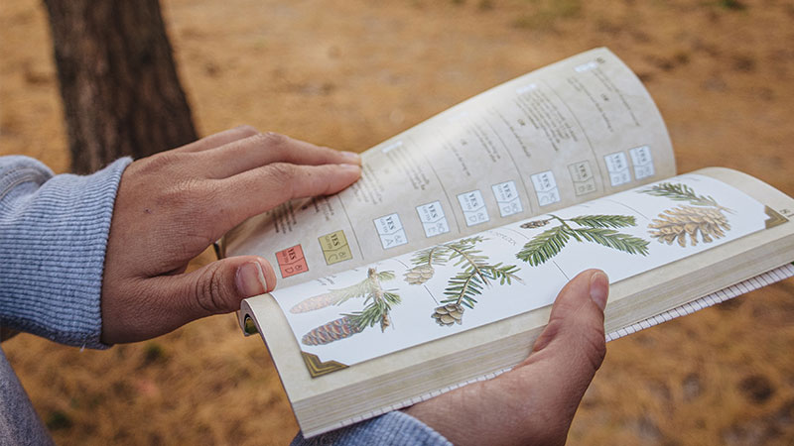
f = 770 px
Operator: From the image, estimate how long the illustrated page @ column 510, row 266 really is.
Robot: around 19.0cm
